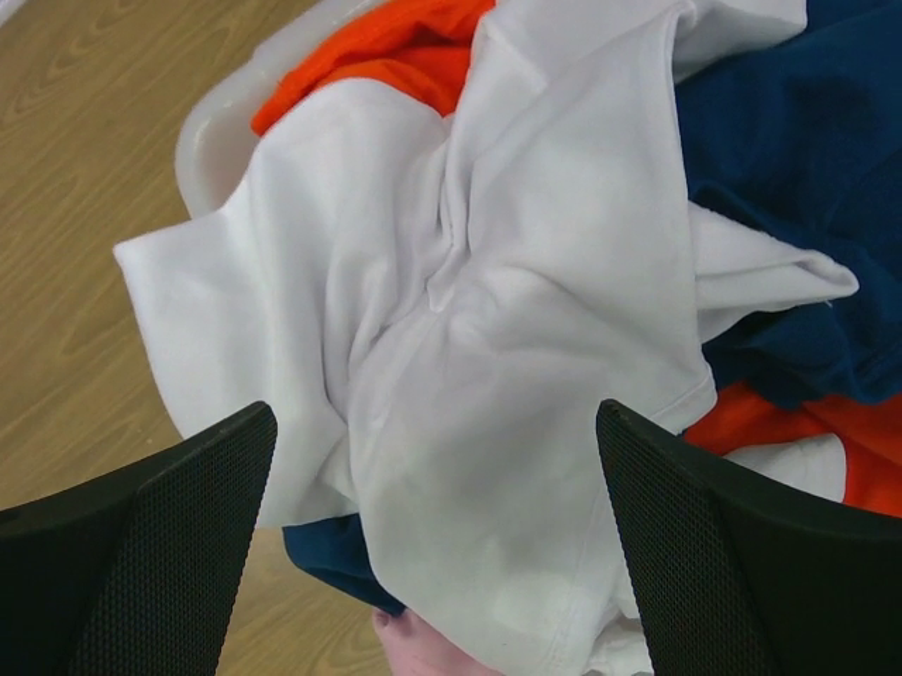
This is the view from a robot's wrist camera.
> If we only count the gripper's forward direction, how far is the crumpled white shirt seen at <479, 354> from the fingertips? Round it.
Approximately 3cm.
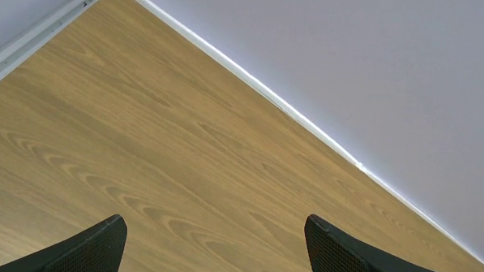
> If we only count the gripper's forward direction, how far is the white rail seen at <22, 41> from the fingertips? Round it.
Approximately 33cm.
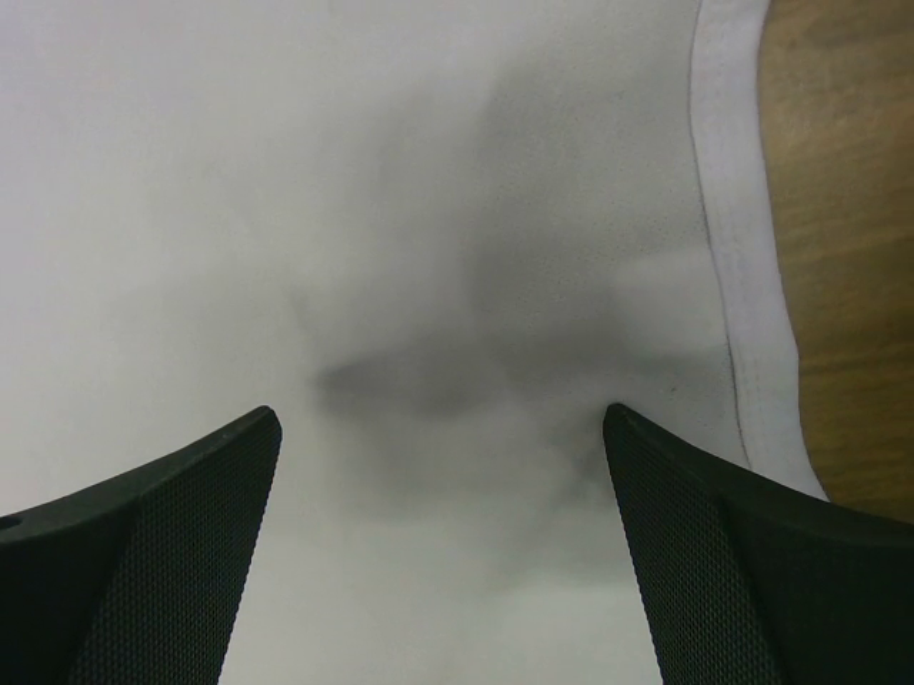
> If we only count the gripper's forward direction, how far is the stitched hem seen at <736, 257> from the fingertips? Round it.
Approximately 2cm.
